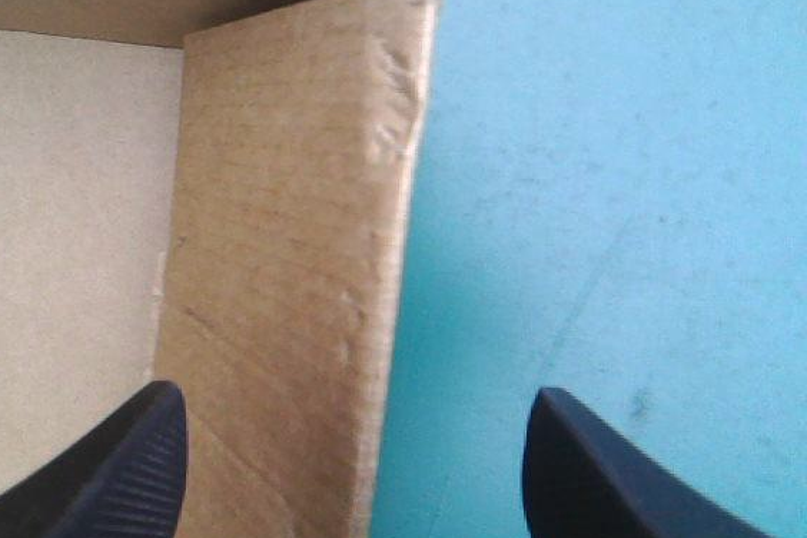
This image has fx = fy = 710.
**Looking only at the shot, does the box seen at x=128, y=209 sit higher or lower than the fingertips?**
Higher

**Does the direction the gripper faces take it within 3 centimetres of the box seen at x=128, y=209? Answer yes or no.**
No

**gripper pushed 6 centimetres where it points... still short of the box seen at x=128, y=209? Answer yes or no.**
Yes

